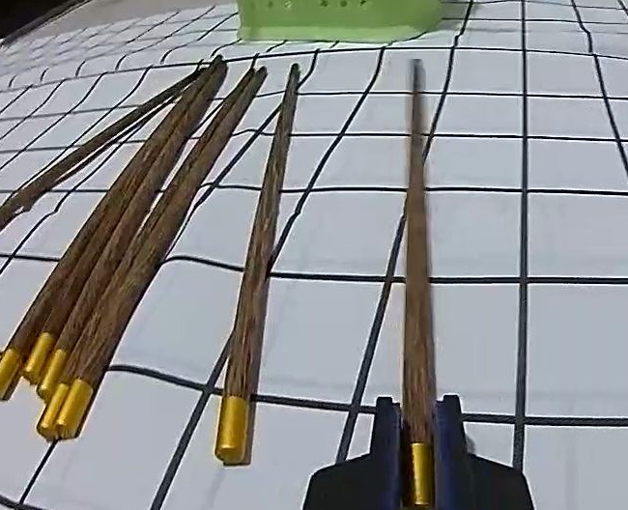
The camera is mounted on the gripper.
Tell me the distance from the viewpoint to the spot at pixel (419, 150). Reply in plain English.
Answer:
It's about 9.1 inches away.
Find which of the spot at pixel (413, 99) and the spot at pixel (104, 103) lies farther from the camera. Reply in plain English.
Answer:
Probably the spot at pixel (104, 103).
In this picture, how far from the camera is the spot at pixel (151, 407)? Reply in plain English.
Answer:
Approximately 6.0 inches.
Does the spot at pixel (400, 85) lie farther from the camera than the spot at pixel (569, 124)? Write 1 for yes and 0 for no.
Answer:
1
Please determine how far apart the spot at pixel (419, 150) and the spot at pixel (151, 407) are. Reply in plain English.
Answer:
Somewhere around 5.6 inches.
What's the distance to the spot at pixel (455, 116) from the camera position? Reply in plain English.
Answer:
It's 10.0 inches away.
